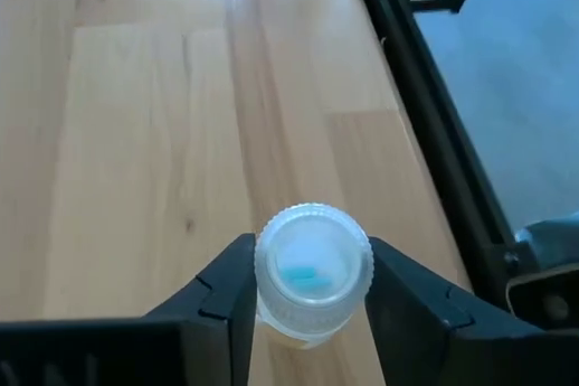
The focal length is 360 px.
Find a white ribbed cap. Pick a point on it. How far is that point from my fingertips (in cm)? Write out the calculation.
Where the fingertips would meet: pixel (315, 251), depth: about 11.0 cm
White ribbed cap: pixel (314, 252), depth: about 9.7 cm
Forward = object depth - fingertip depth = 9.7 - 11.0 = -1.3 cm
Right of the fingertips: about -0.1 cm
Down from the fingertips: about -0.2 cm
Distance = sqrt(forward^2 + right^2 + down^2) = sqrt((-1.3)^2 + (-0.1)^2 + (-0.2)^2) = 1.3 cm
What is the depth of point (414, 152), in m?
0.197
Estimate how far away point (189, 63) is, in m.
0.217
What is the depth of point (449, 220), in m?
0.185
